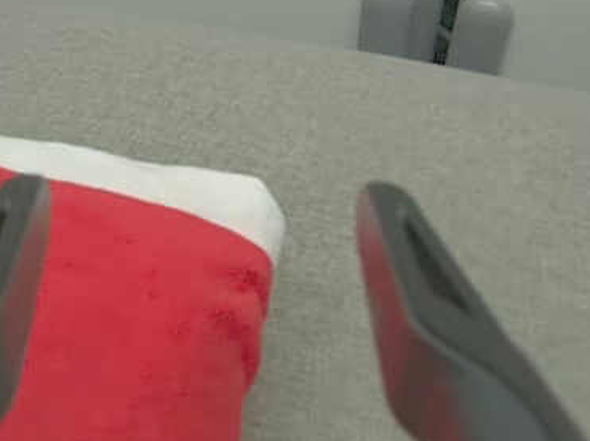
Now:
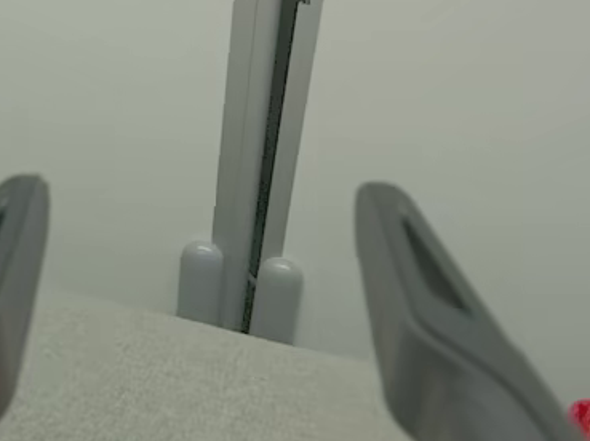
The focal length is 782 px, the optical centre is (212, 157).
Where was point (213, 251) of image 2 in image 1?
out of view
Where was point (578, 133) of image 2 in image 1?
out of view
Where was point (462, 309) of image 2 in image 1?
on the gripper
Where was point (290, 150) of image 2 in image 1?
out of view
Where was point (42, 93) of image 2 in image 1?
out of view
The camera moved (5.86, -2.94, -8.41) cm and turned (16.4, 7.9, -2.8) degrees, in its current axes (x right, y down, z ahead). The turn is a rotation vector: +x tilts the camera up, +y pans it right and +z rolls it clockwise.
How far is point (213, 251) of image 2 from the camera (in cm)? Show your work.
In image 1: out of view, so can't triangulate
Estimated depth ~ 67.9 cm
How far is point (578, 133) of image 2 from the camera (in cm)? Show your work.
In image 1: out of view, so can't triangulate
Estimated depth ~ 56.8 cm
